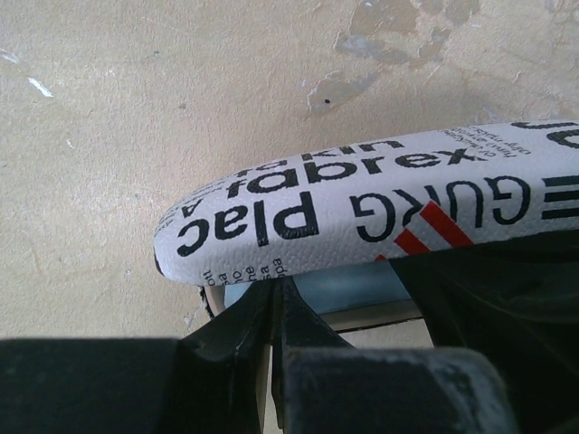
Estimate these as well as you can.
Prompt: Estimate the true distance between the printed case at (x=362, y=208) and the point at (x=522, y=43).
Response: 14.5 cm

Prompt: Measured from the camera, is the printed case at (x=362, y=208) farther than the point at (x=314, y=99)? Answer yes or no.
Response: no

Prompt: Let me check the distance from the point at (x=484, y=323) to the point at (x=314, y=99).
Response: Somewhere around 10.7 cm.

Prompt: Depth estimate for the point at (x=484, y=323), please.
Response: Estimated at 8.5 cm.

Prompt: How long would a straight line from the point at (x=196, y=270) to the point at (x=405, y=15) be?
Response: My estimate is 14.2 cm.

Prompt: For the point at (x=522, y=43) and the point at (x=123, y=44), whose distance to the camera is larger?
Response: It would be the point at (x=522, y=43).

Prompt: What depth would a depth sensor at the camera report for the point at (x=14, y=273)?
Response: Roughly 14.1 cm.

